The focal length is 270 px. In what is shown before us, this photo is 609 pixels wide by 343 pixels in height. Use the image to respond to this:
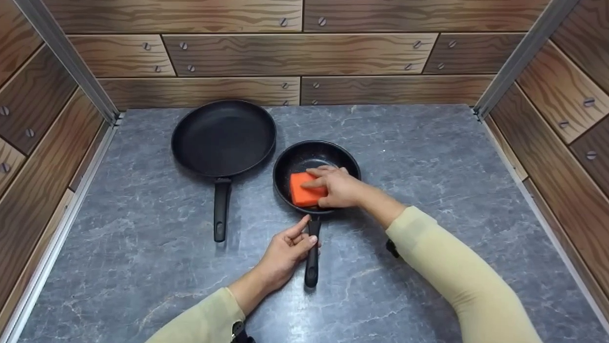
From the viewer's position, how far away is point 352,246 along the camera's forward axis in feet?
1.969

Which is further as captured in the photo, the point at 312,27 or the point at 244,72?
the point at 244,72

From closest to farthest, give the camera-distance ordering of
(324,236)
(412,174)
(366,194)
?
1. (366,194)
2. (324,236)
3. (412,174)

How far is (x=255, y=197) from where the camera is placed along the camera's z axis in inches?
25.90

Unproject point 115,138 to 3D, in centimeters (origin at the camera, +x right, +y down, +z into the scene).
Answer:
(-55.3, -9.6, 75.8)

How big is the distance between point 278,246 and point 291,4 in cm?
54.0

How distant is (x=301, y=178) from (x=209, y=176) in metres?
0.238

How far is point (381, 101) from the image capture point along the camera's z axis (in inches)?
33.98

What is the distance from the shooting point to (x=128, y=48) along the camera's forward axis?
0.665 meters

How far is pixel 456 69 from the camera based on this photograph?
78.4cm

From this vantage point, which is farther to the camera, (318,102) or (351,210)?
(318,102)

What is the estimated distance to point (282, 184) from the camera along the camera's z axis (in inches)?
26.62

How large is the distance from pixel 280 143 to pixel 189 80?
32.4 centimetres

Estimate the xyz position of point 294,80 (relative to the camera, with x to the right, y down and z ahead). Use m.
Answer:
(-0.030, -0.268, 0.779)

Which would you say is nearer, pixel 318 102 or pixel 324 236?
pixel 324 236

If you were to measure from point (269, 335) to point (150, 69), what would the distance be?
72.2 cm

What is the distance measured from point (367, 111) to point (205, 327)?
702mm

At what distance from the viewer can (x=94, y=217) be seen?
0.611m

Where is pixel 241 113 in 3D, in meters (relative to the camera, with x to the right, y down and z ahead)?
(-0.185, -0.170, 0.775)

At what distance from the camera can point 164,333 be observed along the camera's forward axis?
40.1cm

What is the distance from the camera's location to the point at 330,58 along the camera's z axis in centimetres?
72.8

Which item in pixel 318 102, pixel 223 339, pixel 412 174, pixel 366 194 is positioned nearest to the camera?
pixel 223 339

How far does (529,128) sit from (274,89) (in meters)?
0.716
